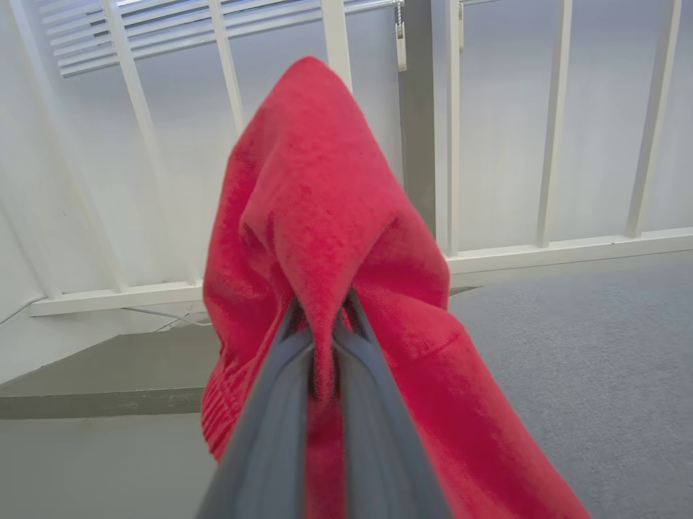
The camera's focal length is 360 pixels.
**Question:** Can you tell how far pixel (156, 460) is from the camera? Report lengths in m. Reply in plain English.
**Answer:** It's roughly 0.676 m from the lens.

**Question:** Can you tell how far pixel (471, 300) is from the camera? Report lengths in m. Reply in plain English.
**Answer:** It's roughly 0.487 m from the lens.

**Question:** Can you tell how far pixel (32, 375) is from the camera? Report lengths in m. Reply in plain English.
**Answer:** It's roughly 0.839 m from the lens.

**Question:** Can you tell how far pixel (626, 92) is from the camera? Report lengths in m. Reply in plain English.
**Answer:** It's roughly 0.786 m from the lens.

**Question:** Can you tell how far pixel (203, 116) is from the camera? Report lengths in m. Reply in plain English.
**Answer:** It's roughly 0.885 m from the lens.

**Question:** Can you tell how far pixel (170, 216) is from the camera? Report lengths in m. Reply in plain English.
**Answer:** It's roughly 0.737 m from the lens.

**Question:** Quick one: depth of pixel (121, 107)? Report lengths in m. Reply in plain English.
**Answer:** Close to 0.846 m.

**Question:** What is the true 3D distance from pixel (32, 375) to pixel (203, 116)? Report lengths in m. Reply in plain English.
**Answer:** Somewhere around 0.819 m.

